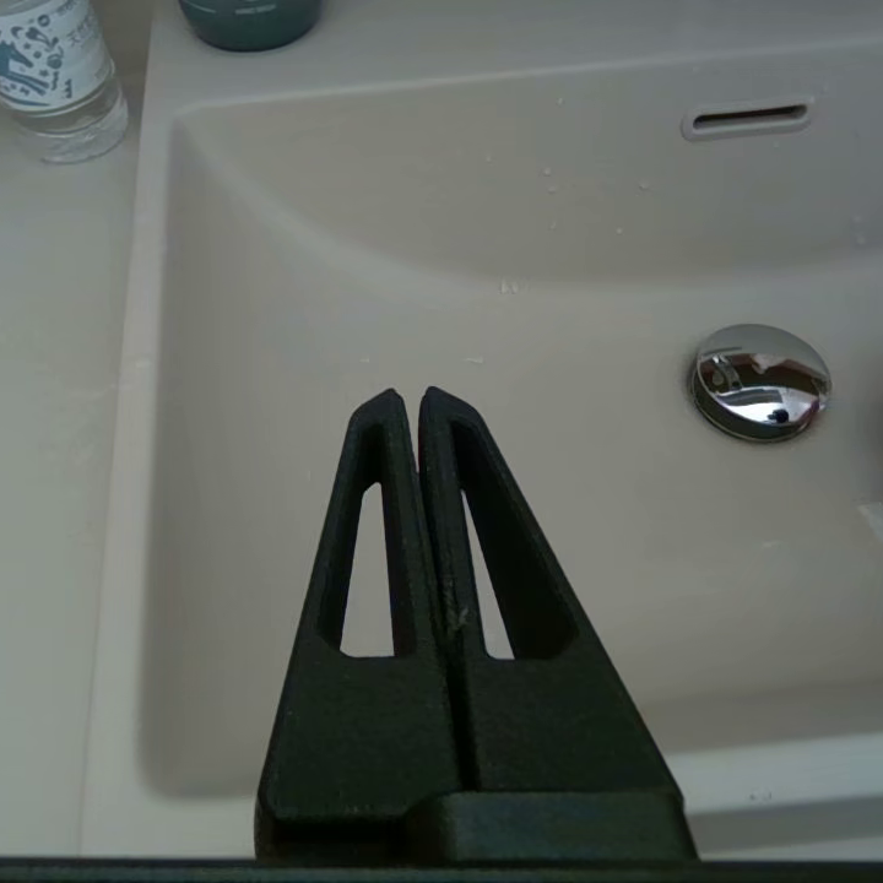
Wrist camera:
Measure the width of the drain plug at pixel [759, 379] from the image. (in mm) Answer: 67mm
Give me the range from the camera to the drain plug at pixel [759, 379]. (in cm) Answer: 41.0cm
